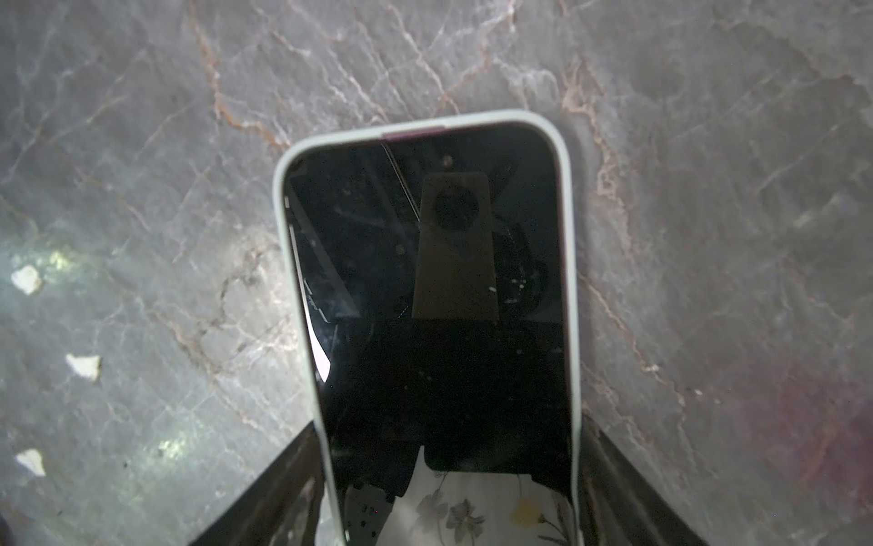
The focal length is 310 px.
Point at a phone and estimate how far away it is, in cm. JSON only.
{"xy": [425, 213], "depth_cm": 8.6}
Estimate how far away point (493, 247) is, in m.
0.087
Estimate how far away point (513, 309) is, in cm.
8.9
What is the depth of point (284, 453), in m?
0.078
